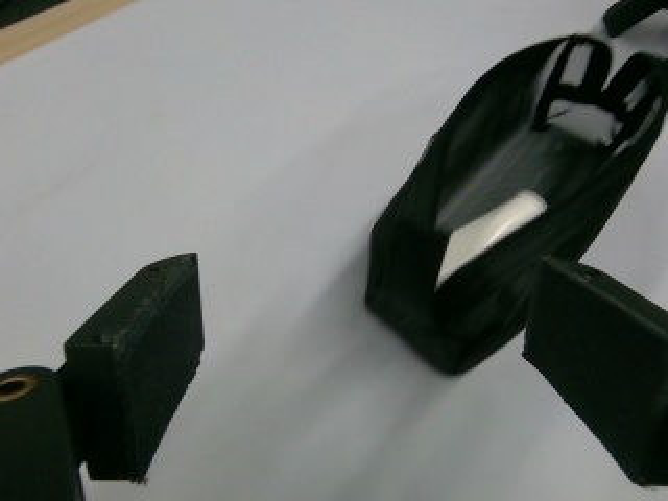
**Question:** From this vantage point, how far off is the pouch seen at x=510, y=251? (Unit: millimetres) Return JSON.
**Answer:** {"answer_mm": 168}

